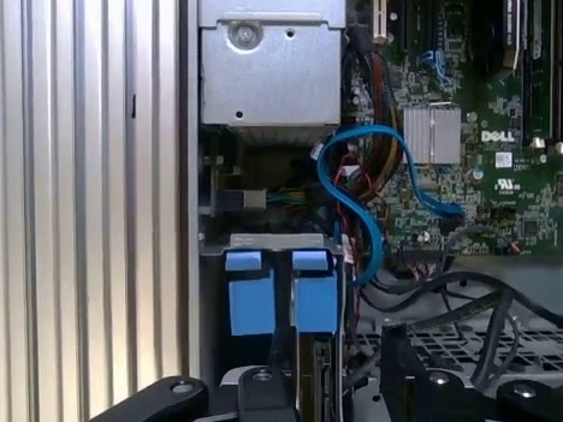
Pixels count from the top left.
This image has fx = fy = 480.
quick check: the spot at pixel (108, 211) or the spot at pixel (236, 203) closer to cam? -> The spot at pixel (236, 203).
how far the spot at pixel (236, 203) from the spot at pixel (177, 263)
Measure in centimetres. -> 15.4cm.
Ranking the spot at pixel (304, 188) and the spot at pixel (456, 165) by distance from the camera, which comes out farther? -> The spot at pixel (456, 165).
What is the depth value of the spot at pixel (152, 275), in centimetres? -> 37.7cm.
For this image, determine the depth of the spot at pixel (177, 263). Measure in centimetres. -> 37.7cm.
